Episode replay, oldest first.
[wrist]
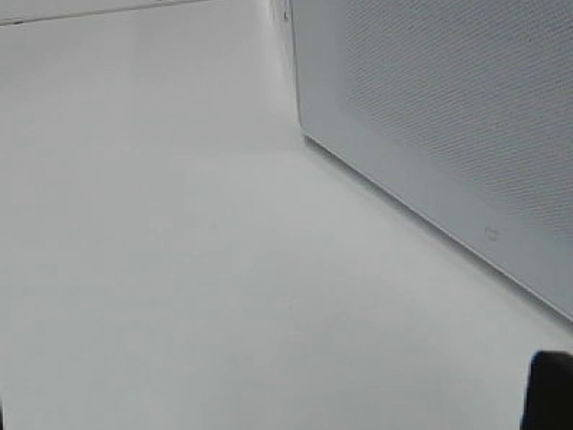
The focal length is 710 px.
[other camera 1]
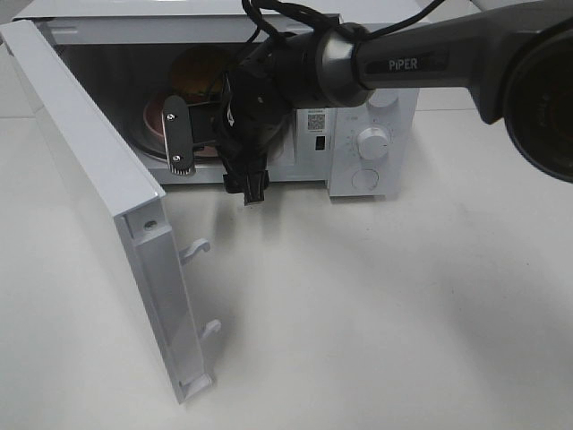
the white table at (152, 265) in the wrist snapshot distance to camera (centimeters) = 46.9
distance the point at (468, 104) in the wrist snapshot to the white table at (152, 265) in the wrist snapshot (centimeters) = 22.6
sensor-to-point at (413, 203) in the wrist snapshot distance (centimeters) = 46.9
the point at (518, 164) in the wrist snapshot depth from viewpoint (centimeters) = 36.5
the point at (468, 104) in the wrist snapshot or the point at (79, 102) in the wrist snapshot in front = point at (468, 104) in the wrist snapshot
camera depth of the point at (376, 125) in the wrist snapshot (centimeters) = 45.0
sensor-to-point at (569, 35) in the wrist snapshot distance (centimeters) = 30.0
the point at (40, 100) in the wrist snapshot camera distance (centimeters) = 60.8
